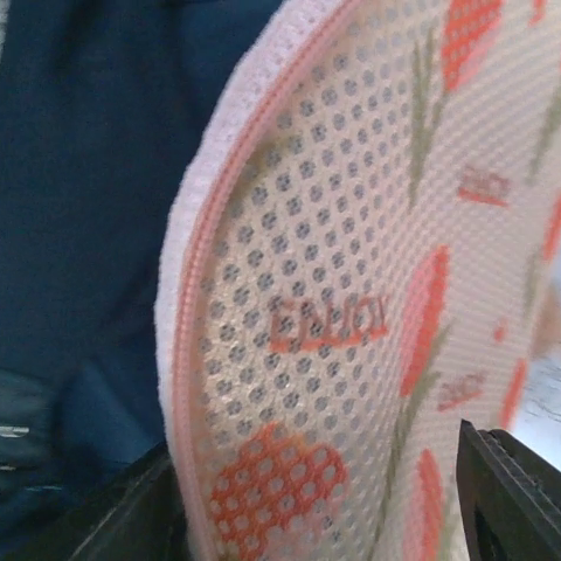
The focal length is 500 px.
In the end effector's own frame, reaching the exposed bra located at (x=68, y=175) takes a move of 76 millimeters to the left, 40 millimeters up and 64 millimeters forward.
